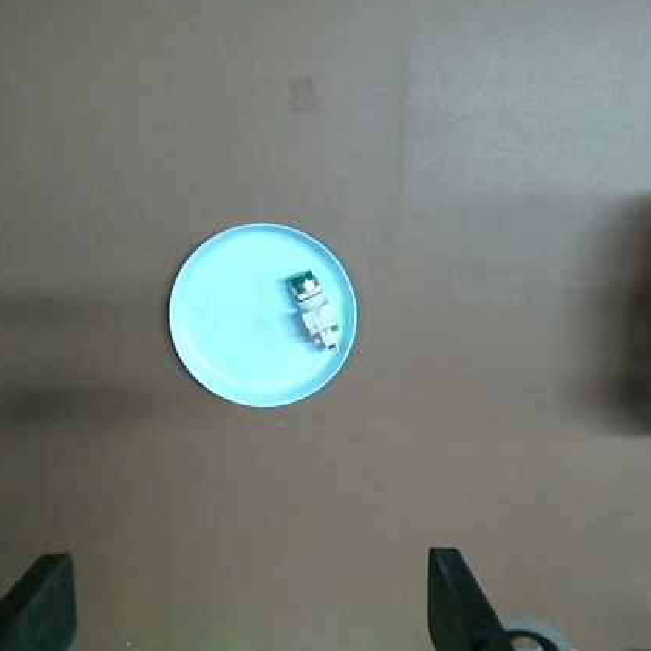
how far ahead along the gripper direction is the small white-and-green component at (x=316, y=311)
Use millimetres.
About 415 millimeters
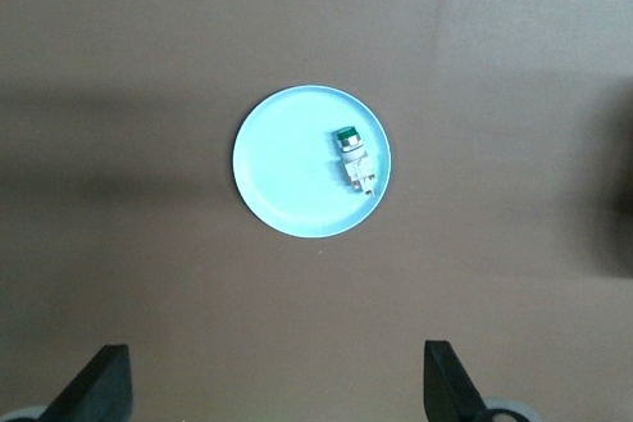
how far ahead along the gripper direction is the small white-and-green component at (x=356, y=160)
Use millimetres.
About 403 millimeters
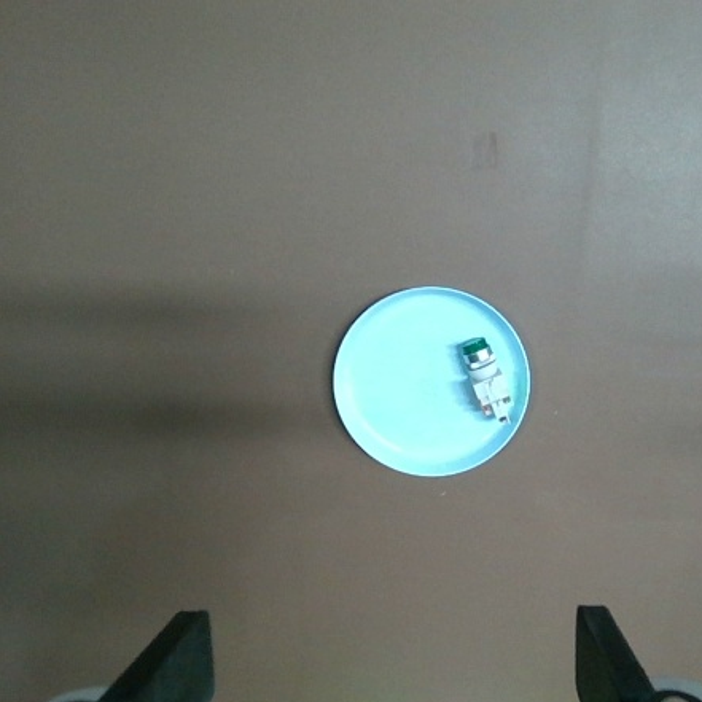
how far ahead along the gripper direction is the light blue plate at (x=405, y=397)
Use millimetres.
About 435 millimeters
